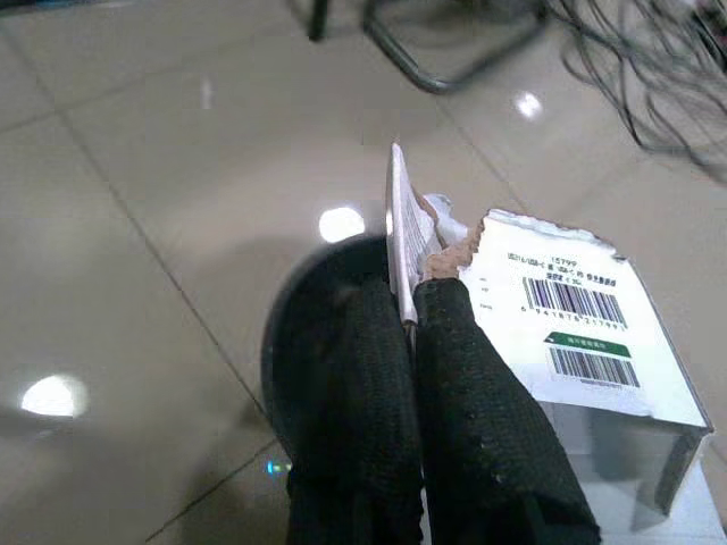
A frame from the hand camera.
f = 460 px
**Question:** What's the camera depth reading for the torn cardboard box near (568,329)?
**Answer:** Approx. 13.3 cm

